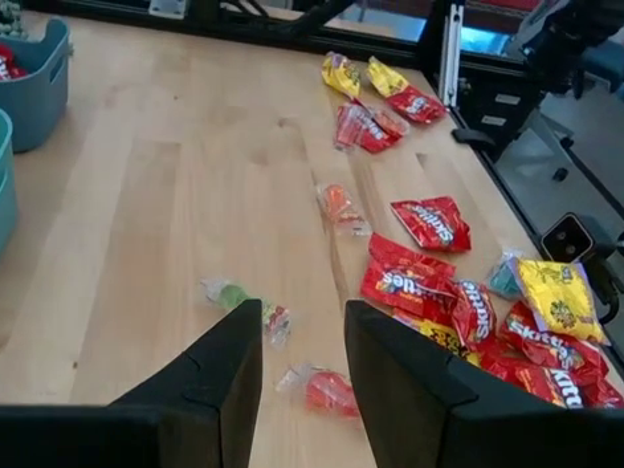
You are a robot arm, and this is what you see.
Question: What is the Euclidean distance from the gripper fingertips to the red candy packet at [429, 216]?
(a) 17.0 cm (b) 35.2 cm
Answer: (b)

Question: The yellow candy packet at [553, 283] - right of the hand or not?
(a) No (b) Yes
Answer: (b)

Question: Question for the scene: gripper goes 50 cm ahead in its facing direction — is the yellow candy packet at [553, 283] still beyond it?
(a) Yes (b) No
Answer: (b)

